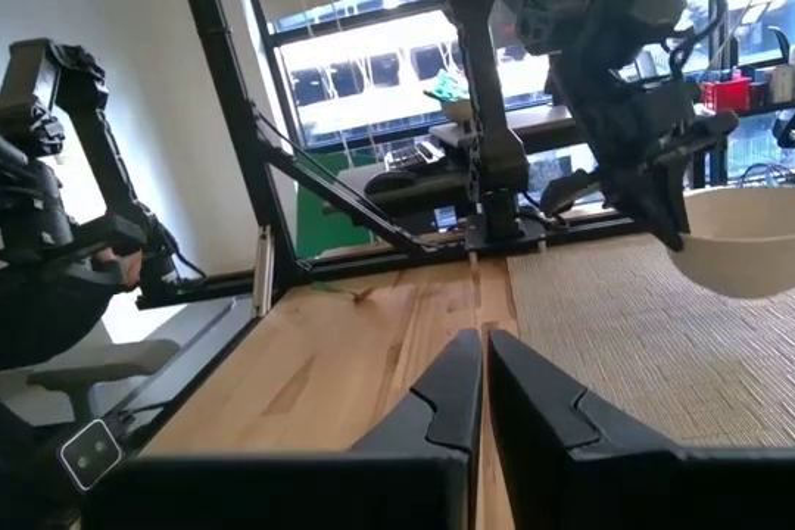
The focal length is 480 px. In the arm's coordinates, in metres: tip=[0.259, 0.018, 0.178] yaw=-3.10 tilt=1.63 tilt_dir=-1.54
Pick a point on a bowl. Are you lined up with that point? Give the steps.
Bowl: at (763, 240)
Going straight down, the gripper lands: below the picture
Error right in the picture ≈ 0.225 m
Error up in the picture ≈ 0.259 m
Picture right, in the arm's axes = (cos(yaw), sin(yaw)) = (cos(-3.10), sin(-3.10)) = (-0.999, -0.042)
Picture up, in the arm's axes = (-sin(yaw), cos(yaw)) = (0.042, -0.999)
Move = error right × picture right + error up × picture up = 0.225 × (-0.999, -0.042) + 0.259 × (0.042, -0.999) = (-0.214, -0.268) m
Target = tip + move = (0.259, 0.018) + (-0.214, -0.268) = (0.045, -0.250) m
Length of the move = √((-0.214)² + (-0.268)²) = 0.343 m
Lined up (within 0.02 m)? 0.343 ≥ 0.02, so no
